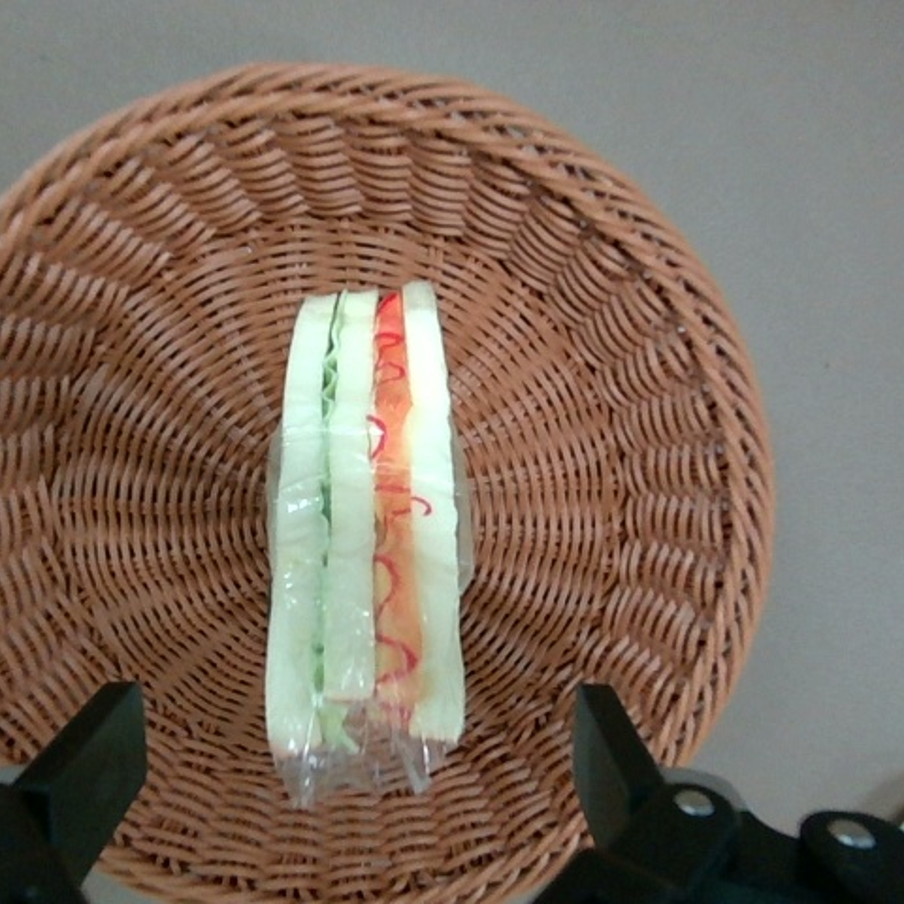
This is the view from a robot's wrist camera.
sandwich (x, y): (368, 511)
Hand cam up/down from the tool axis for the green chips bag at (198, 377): No green chips bag in this image
